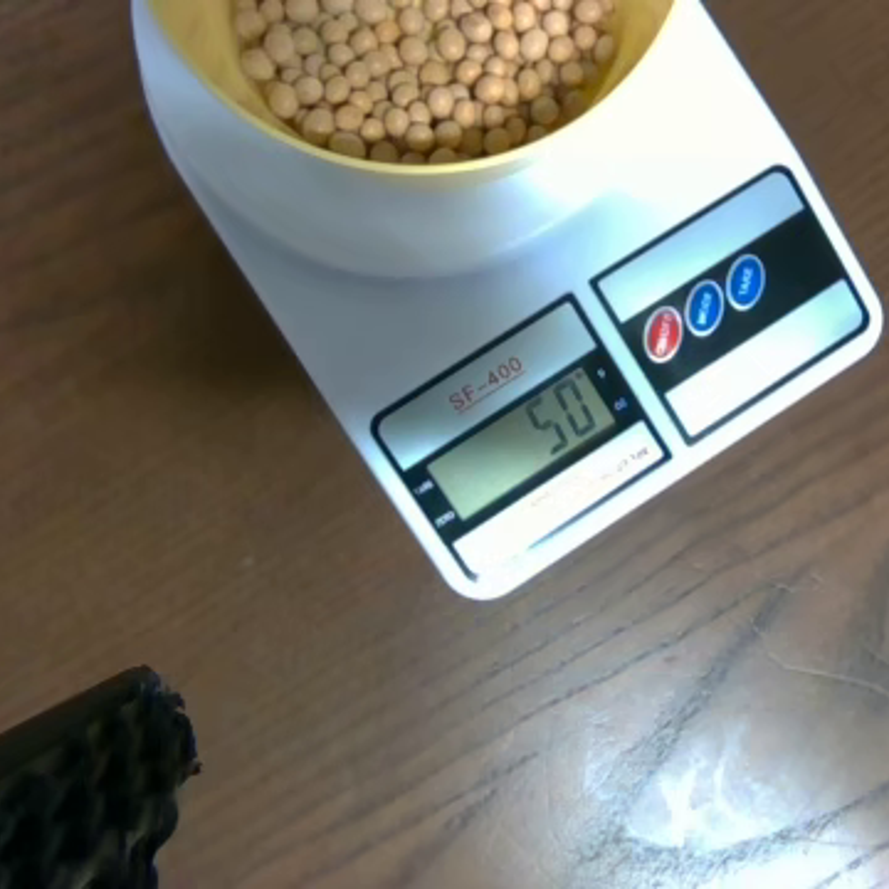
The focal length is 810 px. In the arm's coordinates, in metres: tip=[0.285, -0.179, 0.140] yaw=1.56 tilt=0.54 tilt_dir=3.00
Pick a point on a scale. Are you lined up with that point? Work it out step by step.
Scale: pixel (544, 379)
Spot straight below the gripper: (517, 595)
Error right in the image ≈ 0.005 m
Error up in the image ≈ 0.062 m
Image right, in the arm's axes = (cos(yaw), sin(yaw)) = (cos(1.56), sin(1.56)) = (0.011, 1.000)
Image up, in the arm's axes = (-sin(yaw), cos(yaw)) = (-1.000, 0.011)
Move = error right × image right + error up × image up = 0.005 × (0.011, 1.000) + 0.062 × (-1.000, 0.011) = (-0.062, 0.006) m
Target = tip + move = (0.285, -0.179) + (-0.062, 0.006) = (0.223, -0.173) m
Distance to move = √((-0.062)² + 0.006²) = 0.062 m
Lined up (within 0.02 m)? 0.062 ≥ 0.02, so no
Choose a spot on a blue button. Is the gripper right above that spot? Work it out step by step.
Blue button: pixel (747, 272)
Spot straight below the gripper: (517, 595)
Error right in the image ≈ 0.063 m
Error up in the image ≈ 0.094 m
Image right, in the arm's axes = (cos(yaw), sin(yaw)) = (cos(1.56), sin(1.56)) = (0.011, 1.000)
Image up, in the arm's axes = (-sin(yaw), cos(yaw)) = (-1.000, 0.011)
Move = error right × image right + error up × image up = 0.063 × (0.011, 1.000) + 0.094 × (-1.000, 0.011) = (-0.093, 0.064) m
Target = tip + move = (0.285, -0.179) + (-0.093, 0.064) = (0.192, -0.115) m
Distance to move = √((-0.093)² + 0.064²) = 0.113 m
Lined up (within 0.02 m)? 0.113 ≥ 0.02, so no
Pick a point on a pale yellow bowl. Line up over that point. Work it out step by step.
Pale yellow bowl: pixel (193, 38)
Spot straight below the gripper: (517, 595)
Error right in the image ≈ -0.070 m
Error up in the image ≈ 0.121 m
Image right, in the arm's axes = (cos(yaw), sin(yaw)) = (cos(1.56), sin(1.56)) = (0.011, 1.000)
Image up, in the arm's axes = (-sin(yaw), cos(yaw)) = (-1.000, 0.011)
Move = error right × image right + error up × image up = -0.070 × (0.011, 1.000) + 0.121 × (-1.000, 0.011) = (-0.122, -0.069) m
Target = tip + move = (0.285, -0.179) + (-0.122, -0.069) = (0.163, -0.248) m
Distance to move = √((-0.122)² + (-0.069)²) = 0.140 m
Lined up to begin with (within 0.02 m)? 0.140 ≥ 0.02, so no
